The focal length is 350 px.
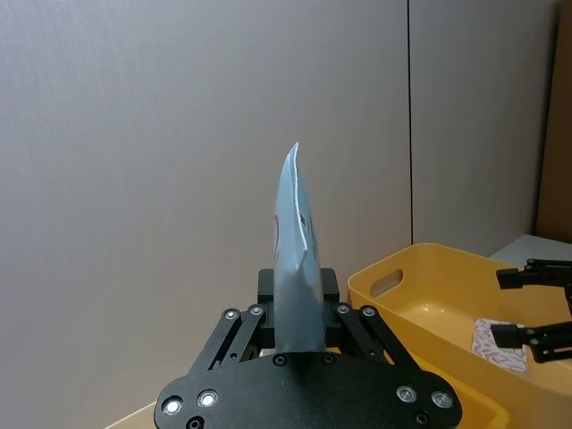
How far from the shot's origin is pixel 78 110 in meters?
0.300

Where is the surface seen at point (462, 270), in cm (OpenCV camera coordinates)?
(28.6, 8.8, 56.5)

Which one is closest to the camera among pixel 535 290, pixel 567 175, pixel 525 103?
pixel 535 290

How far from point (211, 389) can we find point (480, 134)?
0.698 meters

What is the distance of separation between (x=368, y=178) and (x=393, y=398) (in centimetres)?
43.0

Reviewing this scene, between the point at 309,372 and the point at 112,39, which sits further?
the point at 112,39

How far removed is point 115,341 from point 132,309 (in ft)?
0.120

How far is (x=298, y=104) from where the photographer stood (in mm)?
422

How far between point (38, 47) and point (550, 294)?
62.8 cm

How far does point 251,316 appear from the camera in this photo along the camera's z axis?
153 mm

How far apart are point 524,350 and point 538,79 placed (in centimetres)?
58.3

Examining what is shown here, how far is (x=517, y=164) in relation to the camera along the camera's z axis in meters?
0.759

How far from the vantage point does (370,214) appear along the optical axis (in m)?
0.533

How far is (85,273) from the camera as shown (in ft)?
1.084

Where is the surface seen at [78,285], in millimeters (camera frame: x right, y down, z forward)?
(-195, 66, 329)

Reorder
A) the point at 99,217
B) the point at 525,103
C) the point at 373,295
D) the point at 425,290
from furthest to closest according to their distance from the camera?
the point at 525,103
the point at 425,290
the point at 373,295
the point at 99,217

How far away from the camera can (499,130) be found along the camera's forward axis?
687 millimetres

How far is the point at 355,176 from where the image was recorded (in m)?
0.499

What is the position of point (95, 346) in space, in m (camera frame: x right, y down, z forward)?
(-0.190, 0.131, 0.349)

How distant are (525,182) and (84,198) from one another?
2.884 feet

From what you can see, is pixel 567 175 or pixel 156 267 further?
pixel 567 175

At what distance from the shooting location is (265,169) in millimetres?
416

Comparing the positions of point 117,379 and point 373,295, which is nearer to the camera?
point 117,379
